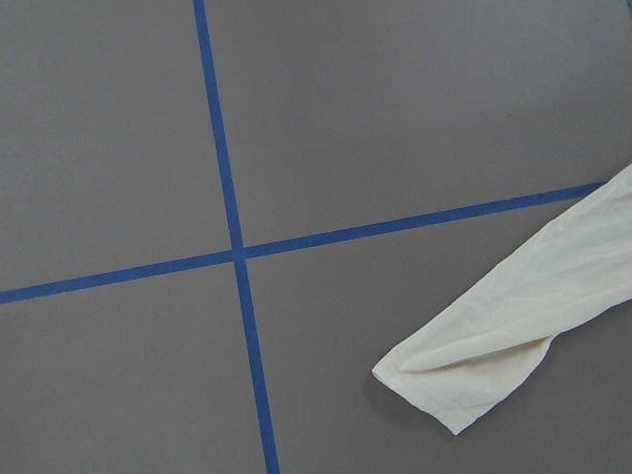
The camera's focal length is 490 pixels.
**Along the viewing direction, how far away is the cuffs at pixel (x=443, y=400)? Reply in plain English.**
The distance from the camera to the cuffs at pixel (x=443, y=400) is 14.9 inches.

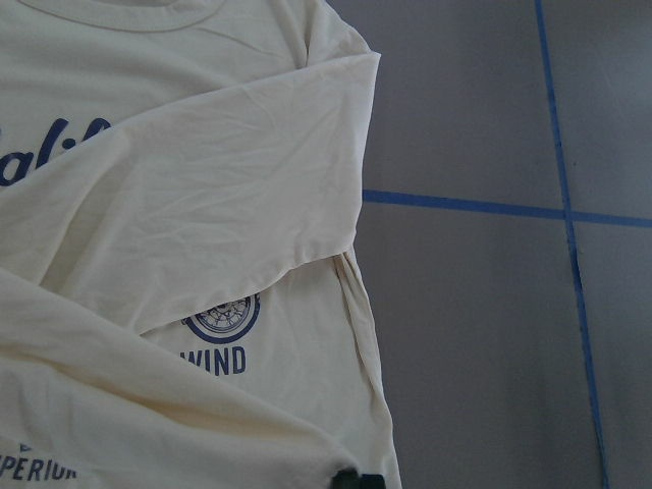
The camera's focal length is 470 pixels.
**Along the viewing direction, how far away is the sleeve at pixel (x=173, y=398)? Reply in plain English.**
The distance from the camera to the sleeve at pixel (x=173, y=398) is 10.1 inches.

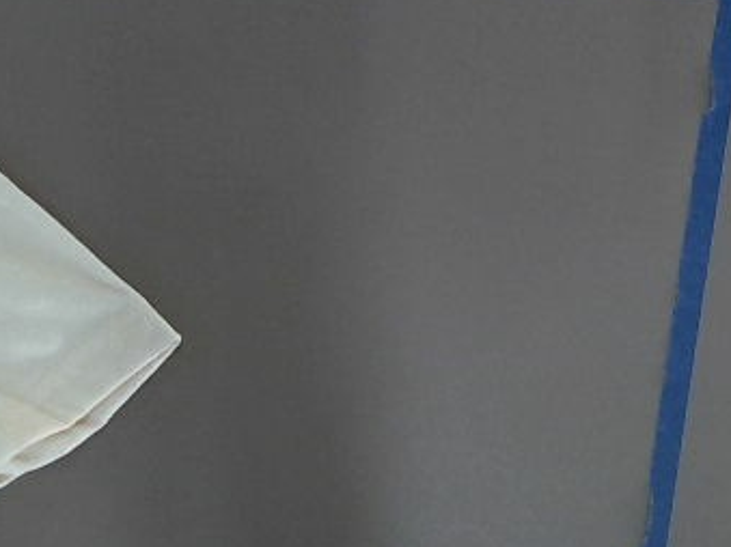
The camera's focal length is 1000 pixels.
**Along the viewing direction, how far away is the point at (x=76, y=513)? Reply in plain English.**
The distance from the camera to the point at (x=76, y=513) is 14.8 inches.

